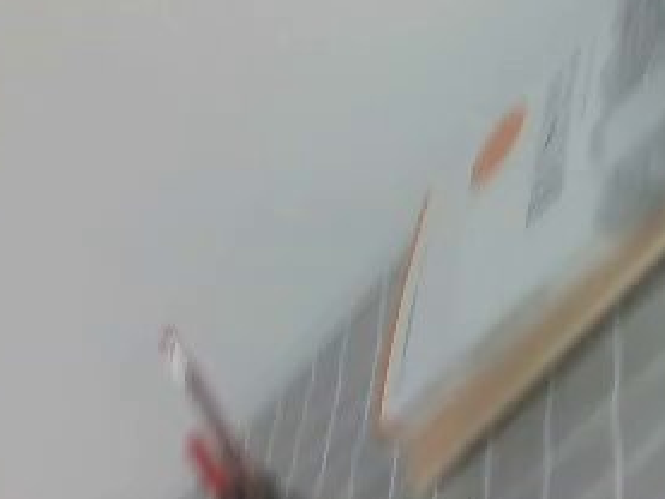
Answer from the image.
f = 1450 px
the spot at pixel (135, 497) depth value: 45.8 inches.
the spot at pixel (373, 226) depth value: 37.4 inches.
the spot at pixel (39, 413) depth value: 43.7 inches.
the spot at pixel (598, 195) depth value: 23.5 inches.
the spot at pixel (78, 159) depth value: 37.1 inches.
